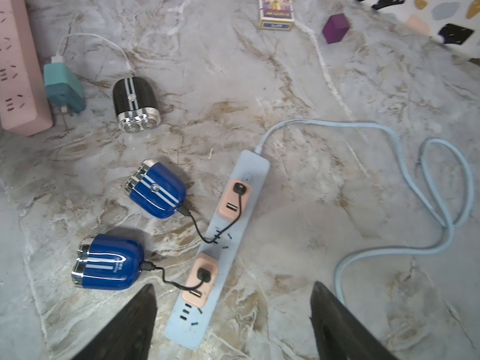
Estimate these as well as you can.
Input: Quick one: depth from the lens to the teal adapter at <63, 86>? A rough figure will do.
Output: About 256 mm.
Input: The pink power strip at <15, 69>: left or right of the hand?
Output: Easy: left.
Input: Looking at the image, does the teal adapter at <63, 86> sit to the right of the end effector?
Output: Nope
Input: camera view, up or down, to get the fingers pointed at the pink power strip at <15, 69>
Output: It's up.
